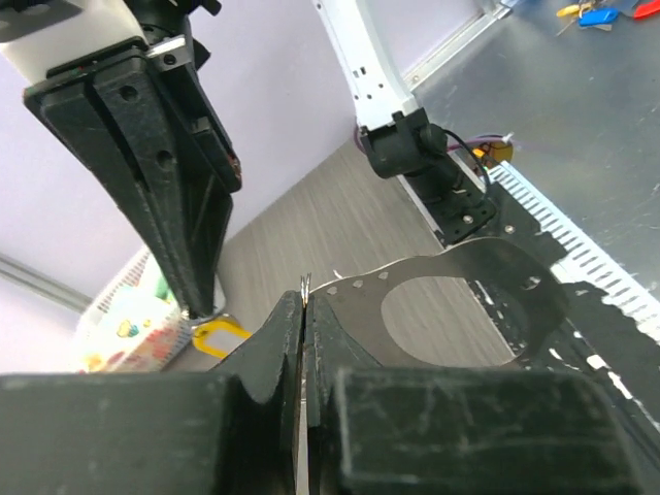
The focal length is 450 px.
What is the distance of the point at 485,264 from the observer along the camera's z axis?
0.524 m

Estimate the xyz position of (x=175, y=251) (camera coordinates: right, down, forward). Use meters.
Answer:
(-0.075, 0.002, 0.215)

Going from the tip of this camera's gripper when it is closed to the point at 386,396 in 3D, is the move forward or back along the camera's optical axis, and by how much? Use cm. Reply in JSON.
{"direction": "back", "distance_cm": 11.5}

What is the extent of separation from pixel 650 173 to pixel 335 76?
1.721ft

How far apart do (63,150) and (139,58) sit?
0.717 m

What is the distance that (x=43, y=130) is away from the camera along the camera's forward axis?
753 millimetres

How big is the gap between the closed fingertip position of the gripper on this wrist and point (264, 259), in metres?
0.683

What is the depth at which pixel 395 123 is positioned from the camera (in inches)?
20.54

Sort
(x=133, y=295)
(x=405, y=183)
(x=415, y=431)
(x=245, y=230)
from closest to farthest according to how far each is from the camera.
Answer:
(x=415, y=431)
(x=405, y=183)
(x=133, y=295)
(x=245, y=230)

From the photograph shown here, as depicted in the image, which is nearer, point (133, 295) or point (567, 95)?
point (567, 95)

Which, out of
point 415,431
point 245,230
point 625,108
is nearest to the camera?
point 415,431

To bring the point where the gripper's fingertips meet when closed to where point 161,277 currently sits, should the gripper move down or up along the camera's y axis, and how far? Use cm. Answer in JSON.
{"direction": "down", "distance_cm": 3.7}

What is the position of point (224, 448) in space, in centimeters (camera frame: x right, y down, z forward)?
(-0.8, 1.6, 3.5)

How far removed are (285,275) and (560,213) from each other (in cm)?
42.6

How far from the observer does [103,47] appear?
0.637 ft

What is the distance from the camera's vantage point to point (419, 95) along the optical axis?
0.785 m

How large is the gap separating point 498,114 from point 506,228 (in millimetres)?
202

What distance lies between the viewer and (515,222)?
53.4 centimetres

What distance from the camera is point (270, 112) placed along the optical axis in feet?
2.706

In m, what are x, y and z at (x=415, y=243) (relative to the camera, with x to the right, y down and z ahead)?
(0.116, -0.005, 0.618)

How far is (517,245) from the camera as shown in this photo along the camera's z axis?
51.5 centimetres

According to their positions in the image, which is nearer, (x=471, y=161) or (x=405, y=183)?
(x=471, y=161)

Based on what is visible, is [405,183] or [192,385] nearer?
[192,385]

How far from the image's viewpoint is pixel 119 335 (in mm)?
767

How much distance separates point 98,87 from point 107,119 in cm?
1.6

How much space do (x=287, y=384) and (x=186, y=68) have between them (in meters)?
0.180

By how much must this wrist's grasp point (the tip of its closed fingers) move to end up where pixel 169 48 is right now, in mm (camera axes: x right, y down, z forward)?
(-63, -109, 49)
